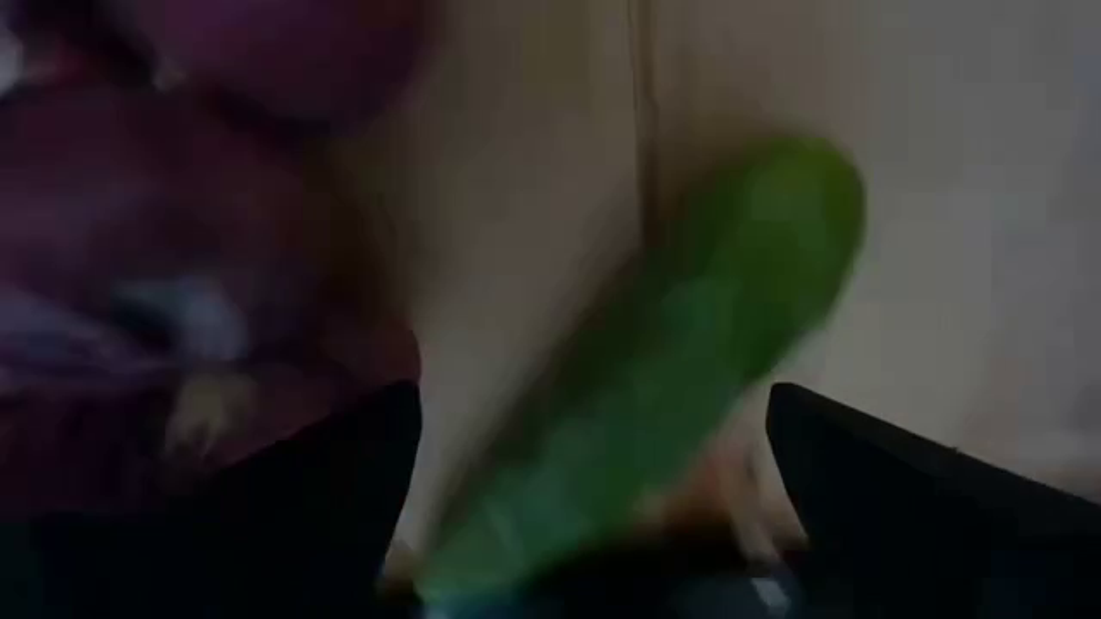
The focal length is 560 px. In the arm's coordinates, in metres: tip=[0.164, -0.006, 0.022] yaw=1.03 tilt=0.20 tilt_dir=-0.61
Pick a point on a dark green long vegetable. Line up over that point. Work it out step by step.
Dark green long vegetable: at (728, 293)
Going straight down, the gripper lands at: (596, 318)
Offset right in the image ≈ 0.029 m
Offset up in the image ≈ 0.013 m
Image right, in the arm's axes = (cos(yaw), sin(yaw)) = (cos(1.03), sin(1.03)) = (0.515, 0.857)
Image up, in the arm's axes = (-sin(yaw), cos(yaw)) = (-0.857, 0.515)
Move = offset right × image right + offset up × image up = 0.029 × (0.515, 0.857) + 0.013 × (-0.857, 0.515) = (0.004, 0.032) m
New position = tip + move = (0.164, -0.006) + (0.004, 0.032) = (0.168, 0.026) m
Length of the move = √(0.004² + 0.032²) = 0.032 m
Lined up before moving (within 0.02 m)? 0.032 ≥ 0.02, so no
